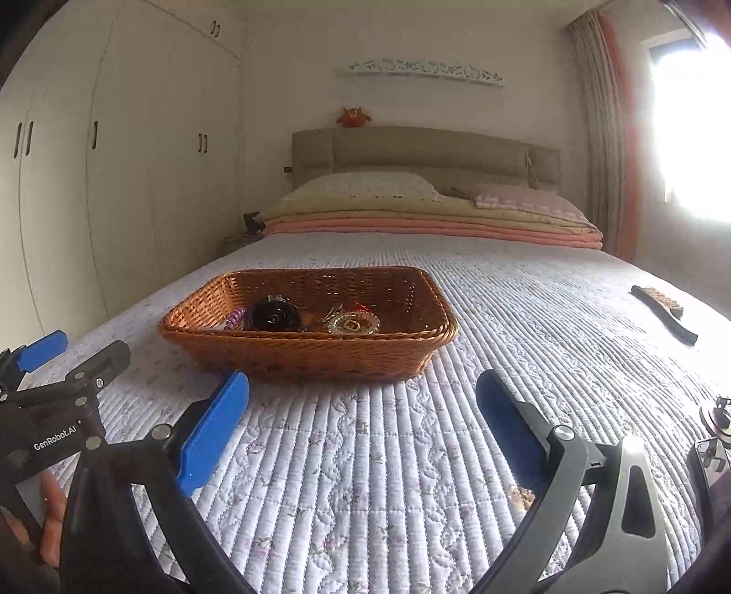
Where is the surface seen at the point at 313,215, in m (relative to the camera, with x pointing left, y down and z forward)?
(0.225, -0.360, 1.194)

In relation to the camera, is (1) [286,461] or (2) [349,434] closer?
(1) [286,461]

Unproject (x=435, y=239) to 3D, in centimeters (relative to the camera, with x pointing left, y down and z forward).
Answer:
(-27.3, -22.6, 105.0)

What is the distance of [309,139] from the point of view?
5.291 ft

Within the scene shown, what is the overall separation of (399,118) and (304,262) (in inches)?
60.95

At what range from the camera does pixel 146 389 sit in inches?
8.53

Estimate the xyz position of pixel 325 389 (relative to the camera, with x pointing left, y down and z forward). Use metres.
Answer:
(0.035, 0.083, 0.244)

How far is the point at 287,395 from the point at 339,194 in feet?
3.584

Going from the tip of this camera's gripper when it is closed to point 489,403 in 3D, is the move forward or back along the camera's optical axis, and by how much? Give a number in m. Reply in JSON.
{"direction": "back", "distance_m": 0.034}

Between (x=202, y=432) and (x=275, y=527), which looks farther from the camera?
(x=275, y=527)

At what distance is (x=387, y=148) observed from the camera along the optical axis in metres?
1.599

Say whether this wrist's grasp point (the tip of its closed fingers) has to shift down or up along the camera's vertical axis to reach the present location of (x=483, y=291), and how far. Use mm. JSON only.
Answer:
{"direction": "up", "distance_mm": 47}

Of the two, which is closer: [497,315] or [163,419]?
[163,419]

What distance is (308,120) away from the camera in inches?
66.99

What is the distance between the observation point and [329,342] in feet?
0.682

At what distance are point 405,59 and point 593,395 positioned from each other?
2.136 meters

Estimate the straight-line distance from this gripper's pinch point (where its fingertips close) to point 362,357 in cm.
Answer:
9.6

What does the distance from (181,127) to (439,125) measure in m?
1.657

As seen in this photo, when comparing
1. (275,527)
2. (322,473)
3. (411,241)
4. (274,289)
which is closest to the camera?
(275,527)

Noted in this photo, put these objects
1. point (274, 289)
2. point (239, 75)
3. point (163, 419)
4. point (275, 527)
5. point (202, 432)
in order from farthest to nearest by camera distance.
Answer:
point (239, 75) → point (274, 289) → point (163, 419) → point (275, 527) → point (202, 432)

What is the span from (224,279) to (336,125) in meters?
1.782

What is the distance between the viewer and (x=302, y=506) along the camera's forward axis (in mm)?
135

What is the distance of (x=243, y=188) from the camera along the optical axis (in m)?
1.914

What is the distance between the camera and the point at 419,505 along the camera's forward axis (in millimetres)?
135

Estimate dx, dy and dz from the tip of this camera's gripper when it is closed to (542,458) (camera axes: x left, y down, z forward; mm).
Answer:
(-49, 9, -71)

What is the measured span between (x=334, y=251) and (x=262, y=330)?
1.884 feet

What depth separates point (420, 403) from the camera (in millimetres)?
226
